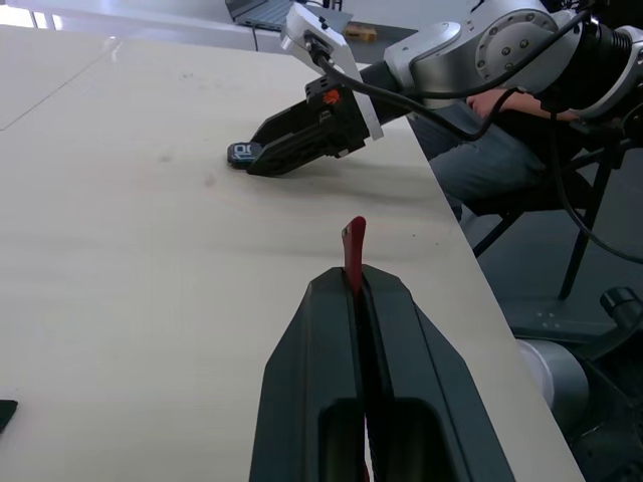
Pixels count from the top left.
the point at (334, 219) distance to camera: 287 mm
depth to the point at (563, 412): 334 mm
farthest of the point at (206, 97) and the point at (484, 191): The point at (484, 191)
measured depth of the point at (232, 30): 834 mm
